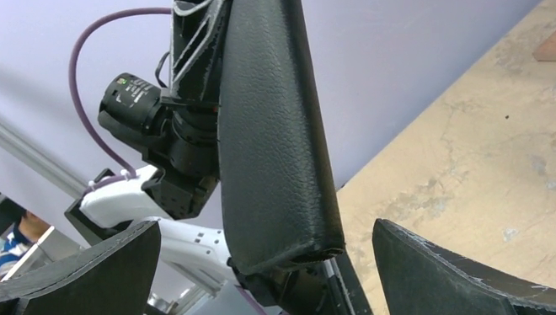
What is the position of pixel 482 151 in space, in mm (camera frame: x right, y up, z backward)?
(277, 8, -500)

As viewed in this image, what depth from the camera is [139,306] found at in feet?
0.392

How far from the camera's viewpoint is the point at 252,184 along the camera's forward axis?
0.495ft

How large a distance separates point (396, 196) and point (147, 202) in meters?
0.372

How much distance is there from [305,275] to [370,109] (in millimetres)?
377

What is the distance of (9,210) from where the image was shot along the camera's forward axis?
3.446ft

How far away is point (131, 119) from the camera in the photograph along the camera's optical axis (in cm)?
32.9

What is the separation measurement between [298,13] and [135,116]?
229mm

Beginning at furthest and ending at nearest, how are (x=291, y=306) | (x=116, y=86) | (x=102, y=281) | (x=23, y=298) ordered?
(x=291, y=306) > (x=116, y=86) > (x=102, y=281) > (x=23, y=298)

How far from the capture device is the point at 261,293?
470 millimetres

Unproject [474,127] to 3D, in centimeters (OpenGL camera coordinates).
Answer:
(29.1, 4.4, -54.7)

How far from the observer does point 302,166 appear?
4.60 inches

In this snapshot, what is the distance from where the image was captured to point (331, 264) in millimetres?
578

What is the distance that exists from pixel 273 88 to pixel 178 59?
152 millimetres

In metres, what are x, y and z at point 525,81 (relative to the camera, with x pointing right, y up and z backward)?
(0.352, 0.109, -0.528)

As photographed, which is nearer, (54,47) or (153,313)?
(54,47)

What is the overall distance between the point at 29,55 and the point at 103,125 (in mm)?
447

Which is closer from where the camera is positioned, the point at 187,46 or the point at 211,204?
the point at 187,46

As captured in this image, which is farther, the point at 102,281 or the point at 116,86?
the point at 116,86

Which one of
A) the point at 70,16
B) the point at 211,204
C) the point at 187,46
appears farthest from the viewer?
the point at 211,204

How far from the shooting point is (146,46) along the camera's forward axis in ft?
2.163

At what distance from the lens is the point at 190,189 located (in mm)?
371

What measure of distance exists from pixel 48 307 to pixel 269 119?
92 millimetres
